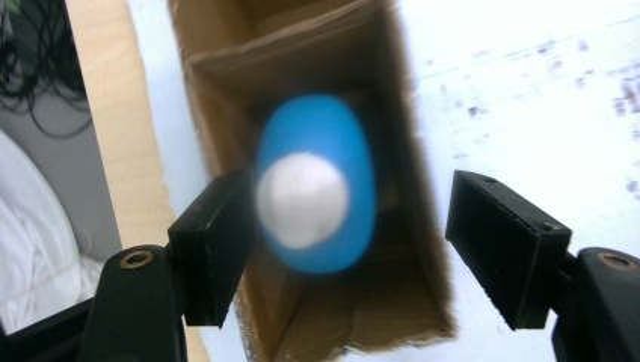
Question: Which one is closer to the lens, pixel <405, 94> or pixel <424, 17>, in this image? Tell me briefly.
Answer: In the depth comparison of pixel <405, 94> and pixel <424, 17>, the closer one is pixel <405, 94>.

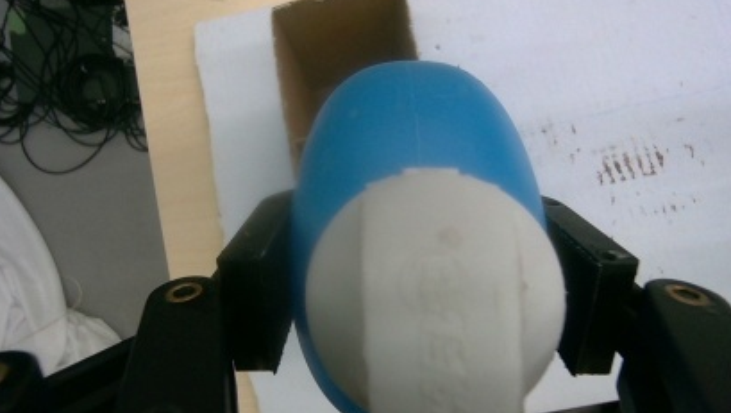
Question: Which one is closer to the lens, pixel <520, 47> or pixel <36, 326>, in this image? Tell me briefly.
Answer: In the depth comparison of pixel <520, 47> and pixel <36, 326>, the closer one is pixel <520, 47>.

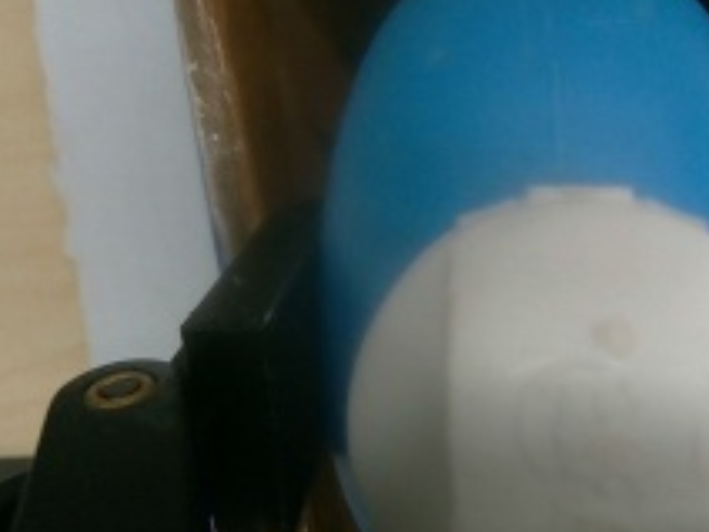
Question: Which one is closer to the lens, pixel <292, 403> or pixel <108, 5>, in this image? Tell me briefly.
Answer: In the depth comparison of pixel <292, 403> and pixel <108, 5>, the closer one is pixel <292, 403>.

